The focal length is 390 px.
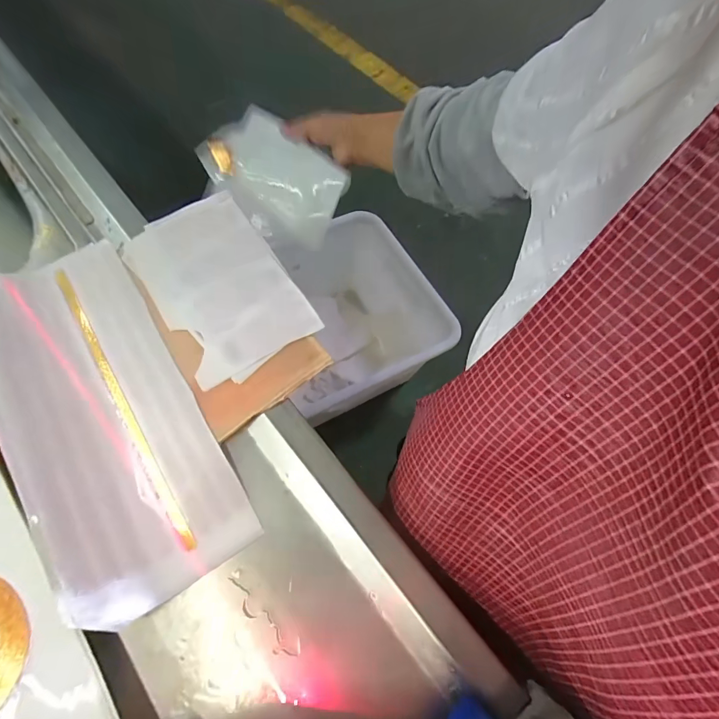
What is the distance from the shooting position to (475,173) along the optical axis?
0.38 metres

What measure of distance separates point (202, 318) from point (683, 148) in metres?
0.33

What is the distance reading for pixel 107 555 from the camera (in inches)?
9.79

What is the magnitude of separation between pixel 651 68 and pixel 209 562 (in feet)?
1.19

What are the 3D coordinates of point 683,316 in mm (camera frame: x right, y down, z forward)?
(129, -17, 166)

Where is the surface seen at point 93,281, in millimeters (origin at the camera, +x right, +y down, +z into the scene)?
(-253, -73, 349)

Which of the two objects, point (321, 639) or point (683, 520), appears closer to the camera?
point (683, 520)

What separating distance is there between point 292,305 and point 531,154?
0.21 meters

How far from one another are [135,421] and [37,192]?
0.30 meters

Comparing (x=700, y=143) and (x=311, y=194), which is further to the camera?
(x=311, y=194)

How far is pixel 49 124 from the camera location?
0.44 meters

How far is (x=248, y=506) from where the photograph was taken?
29.1 centimetres

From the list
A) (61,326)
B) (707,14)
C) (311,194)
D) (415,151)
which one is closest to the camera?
(707,14)

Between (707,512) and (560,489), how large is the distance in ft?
0.27

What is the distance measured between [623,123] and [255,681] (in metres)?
0.37

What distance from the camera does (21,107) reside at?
1.476 ft

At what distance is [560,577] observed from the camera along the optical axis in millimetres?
231

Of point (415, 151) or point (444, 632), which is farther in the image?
point (415, 151)

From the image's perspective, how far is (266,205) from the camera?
0.66m

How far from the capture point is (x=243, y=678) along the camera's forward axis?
0.25 metres

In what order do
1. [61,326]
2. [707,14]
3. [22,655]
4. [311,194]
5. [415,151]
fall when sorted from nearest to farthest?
[707,14]
[22,655]
[61,326]
[415,151]
[311,194]

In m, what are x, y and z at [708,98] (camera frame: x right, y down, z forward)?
(0.133, -0.100, 0.162)

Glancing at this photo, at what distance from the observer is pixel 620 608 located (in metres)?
0.19
